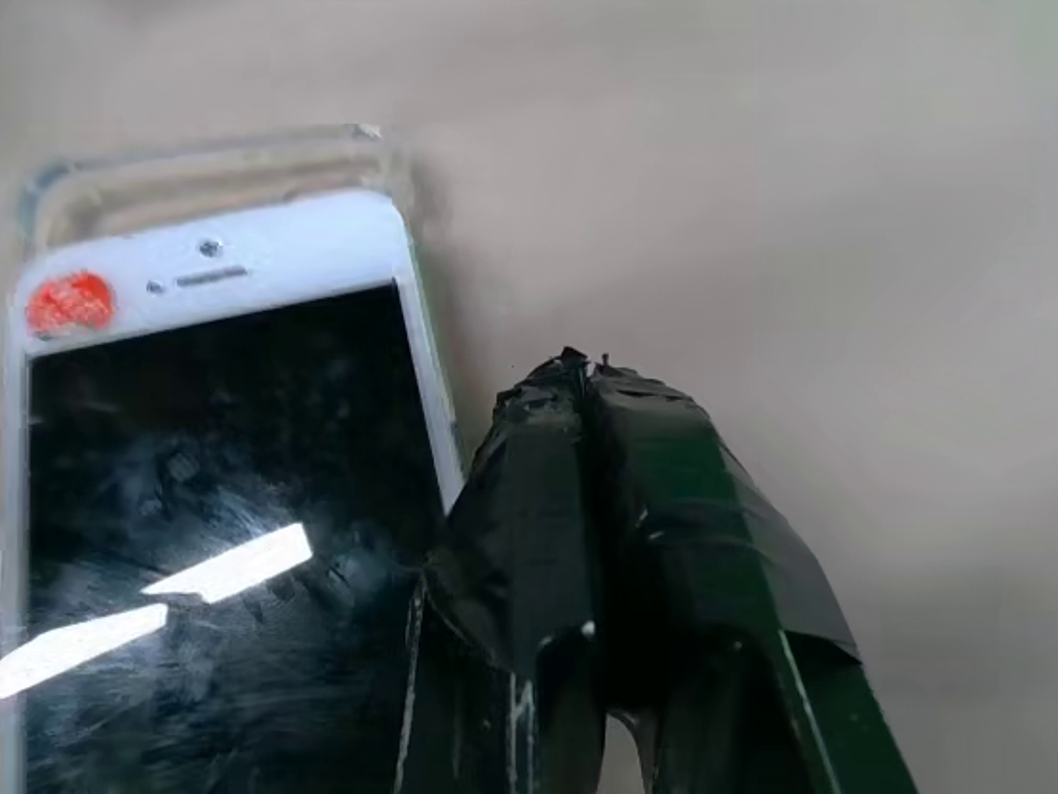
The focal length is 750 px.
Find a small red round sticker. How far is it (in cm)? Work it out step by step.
Pixel: (77, 299)
Edges: (27, 307), (112, 297)
Size in pixels = sqrt((112 - 27)^2 + (307 - 297)^2) = 86 px
Physical size ≈ 1.3 cm
Depth = focal length * physical size / size in pixels = 750 * 1.3 / 86 = 11.3 cm
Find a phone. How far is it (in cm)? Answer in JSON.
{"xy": [236, 478], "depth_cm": 10.4}
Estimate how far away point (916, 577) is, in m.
0.101
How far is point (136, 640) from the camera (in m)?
0.094
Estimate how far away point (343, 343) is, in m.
0.112
